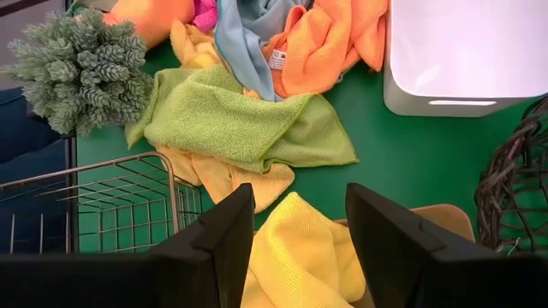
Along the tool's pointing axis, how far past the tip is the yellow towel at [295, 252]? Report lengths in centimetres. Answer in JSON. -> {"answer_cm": 8.7}
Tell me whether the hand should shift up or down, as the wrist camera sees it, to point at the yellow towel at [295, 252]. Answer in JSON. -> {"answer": "down"}
